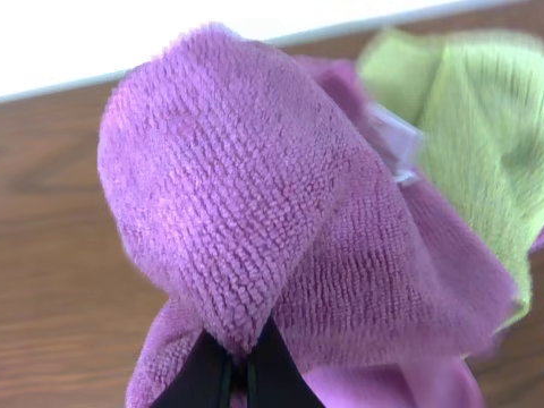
**Measure how much further back the surface at (20,117) is relative to the surface at (501,128).
(A) 12.7 centimeters (B) 20.2 centimeters**
A

**Distance of the surface at (13,91) from the lens?
(A) 55.4 centimeters (B) 22.6 centimeters (C) 35.3 centimeters (D) 14.4 centimeters**
C

**Under 10 centimeters from the camera, the surface at (227,304)?
(A) Yes (B) No**
A

**Say the depth of the surface at (466,214).
(A) 19.6 centimeters (B) 12.9 centimeters**
A

**Which is at a greater distance from the camera, the surface at (120,20) or the surface at (410,47)?
(A) the surface at (120,20) (B) the surface at (410,47)**
A

**need distance the surface at (227,304) to the surface at (410,47)
(A) 23.2 centimeters (B) 49.0 centimeters (C) 103.3 centimeters**
A

**If you measured straight from the surface at (120,20) to the surface at (20,117) with a ruler, what would you get?
(A) 29.4 centimeters (B) 64.0 centimeters (C) 13.5 centimeters**
C

